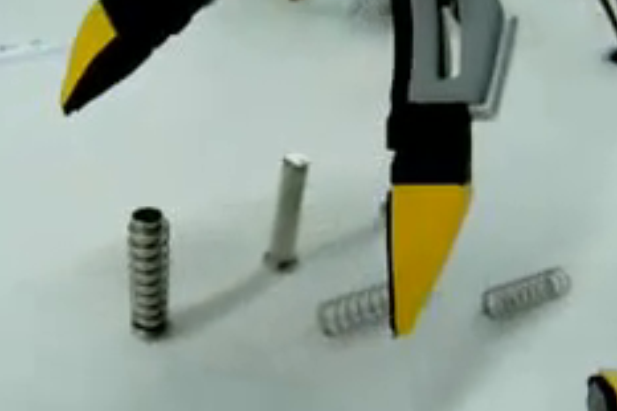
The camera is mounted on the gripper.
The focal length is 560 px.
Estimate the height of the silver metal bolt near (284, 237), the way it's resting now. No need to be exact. It stands 6 cm high.
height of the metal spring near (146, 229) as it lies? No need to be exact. I'd say 6 cm.
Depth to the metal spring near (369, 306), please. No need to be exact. Close to 24 cm.
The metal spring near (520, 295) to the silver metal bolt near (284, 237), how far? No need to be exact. About 12 cm apart.
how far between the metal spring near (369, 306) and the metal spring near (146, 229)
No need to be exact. Around 11 cm.
